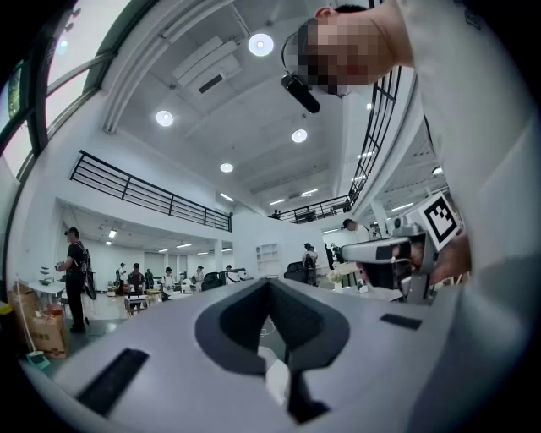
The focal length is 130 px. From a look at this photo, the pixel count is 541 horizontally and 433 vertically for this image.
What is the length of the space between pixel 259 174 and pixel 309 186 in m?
3.773

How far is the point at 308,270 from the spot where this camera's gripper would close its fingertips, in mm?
2472

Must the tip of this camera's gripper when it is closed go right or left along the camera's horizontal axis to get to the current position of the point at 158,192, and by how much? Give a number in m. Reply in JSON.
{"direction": "left", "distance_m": 3.494}

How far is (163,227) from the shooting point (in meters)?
3.078

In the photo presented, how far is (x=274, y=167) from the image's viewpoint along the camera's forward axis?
6691mm

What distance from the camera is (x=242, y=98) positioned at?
326.1cm

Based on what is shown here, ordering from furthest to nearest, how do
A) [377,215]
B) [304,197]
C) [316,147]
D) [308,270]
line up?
[304,197] > [316,147] > [377,215] > [308,270]

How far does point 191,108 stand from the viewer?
3.139 m

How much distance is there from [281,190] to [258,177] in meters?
2.111

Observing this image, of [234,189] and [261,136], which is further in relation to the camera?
[234,189]

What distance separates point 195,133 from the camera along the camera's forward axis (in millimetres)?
4048

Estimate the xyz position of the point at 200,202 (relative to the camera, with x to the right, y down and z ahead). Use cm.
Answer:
(-285.1, -56.3, 497.7)

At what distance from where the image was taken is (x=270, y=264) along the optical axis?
465.9cm

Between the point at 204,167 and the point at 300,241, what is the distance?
5151 millimetres

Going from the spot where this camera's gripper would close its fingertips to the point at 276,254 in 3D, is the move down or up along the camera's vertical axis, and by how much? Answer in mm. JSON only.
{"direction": "down", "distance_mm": 1399}

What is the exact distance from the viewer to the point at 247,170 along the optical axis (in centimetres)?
663.1

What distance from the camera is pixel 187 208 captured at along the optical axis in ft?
13.980

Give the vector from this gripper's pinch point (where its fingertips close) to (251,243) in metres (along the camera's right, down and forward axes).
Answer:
(-0.727, 1.120, 5.113)

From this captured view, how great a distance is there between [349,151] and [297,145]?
2.719m

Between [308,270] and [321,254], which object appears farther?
[321,254]

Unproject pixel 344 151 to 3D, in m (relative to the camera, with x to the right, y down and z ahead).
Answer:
(3.167, -2.687, 4.550)

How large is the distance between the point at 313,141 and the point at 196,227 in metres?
6.181

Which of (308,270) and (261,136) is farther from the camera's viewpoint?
(261,136)

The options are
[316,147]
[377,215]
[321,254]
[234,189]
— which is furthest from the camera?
[234,189]

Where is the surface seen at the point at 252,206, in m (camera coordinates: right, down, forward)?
(-1.088, -0.610, 8.392)

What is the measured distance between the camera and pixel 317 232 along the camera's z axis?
4530 millimetres

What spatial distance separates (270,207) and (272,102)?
7.535m
